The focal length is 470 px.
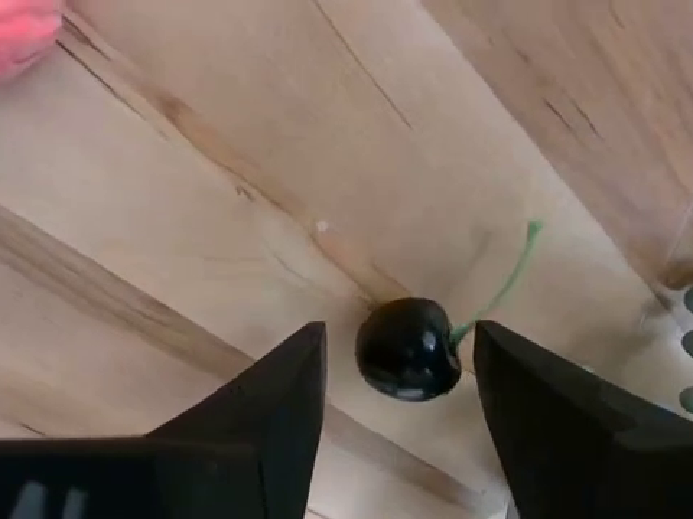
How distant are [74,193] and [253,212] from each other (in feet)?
0.124

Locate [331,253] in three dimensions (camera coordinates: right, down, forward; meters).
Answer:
(-0.004, -0.002, 0.115)

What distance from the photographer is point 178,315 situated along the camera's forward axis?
4.75 inches

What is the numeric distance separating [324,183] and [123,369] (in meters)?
0.076

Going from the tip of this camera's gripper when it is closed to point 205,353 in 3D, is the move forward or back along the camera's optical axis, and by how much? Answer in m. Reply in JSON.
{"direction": "forward", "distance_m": 0.019}

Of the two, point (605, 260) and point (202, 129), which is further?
point (605, 260)

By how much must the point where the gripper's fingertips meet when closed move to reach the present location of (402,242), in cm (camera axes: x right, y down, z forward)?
(0.0, -2.3, 0.6)

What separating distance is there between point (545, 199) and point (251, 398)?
83 mm

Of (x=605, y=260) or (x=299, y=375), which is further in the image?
(x=605, y=260)

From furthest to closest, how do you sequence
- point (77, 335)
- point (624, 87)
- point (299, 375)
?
point (77, 335) → point (624, 87) → point (299, 375)

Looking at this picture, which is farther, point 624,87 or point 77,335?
point 77,335

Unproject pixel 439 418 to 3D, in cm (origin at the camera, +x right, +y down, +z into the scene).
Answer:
(3.0, 5.2, 15.1)

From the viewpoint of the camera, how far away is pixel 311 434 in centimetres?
8.7

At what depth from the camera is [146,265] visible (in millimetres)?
113

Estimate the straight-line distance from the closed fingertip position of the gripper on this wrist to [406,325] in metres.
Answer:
0.006

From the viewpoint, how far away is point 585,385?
71 mm

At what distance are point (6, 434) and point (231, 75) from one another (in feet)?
0.406

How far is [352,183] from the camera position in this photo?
10.6 centimetres

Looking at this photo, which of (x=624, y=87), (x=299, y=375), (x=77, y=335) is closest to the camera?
(x=299, y=375)

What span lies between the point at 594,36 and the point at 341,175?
0.059 m

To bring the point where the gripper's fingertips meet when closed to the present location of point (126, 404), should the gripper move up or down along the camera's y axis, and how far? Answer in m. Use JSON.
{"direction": "down", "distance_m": 0.022}

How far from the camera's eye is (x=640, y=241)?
12.0 cm

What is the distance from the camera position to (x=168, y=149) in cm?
9.9

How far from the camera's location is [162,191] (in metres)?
0.103

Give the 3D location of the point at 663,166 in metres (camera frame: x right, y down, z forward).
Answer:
(0.076, -0.022, 0.109)

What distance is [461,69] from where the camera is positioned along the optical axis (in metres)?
0.094

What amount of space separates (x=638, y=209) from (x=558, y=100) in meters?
0.039
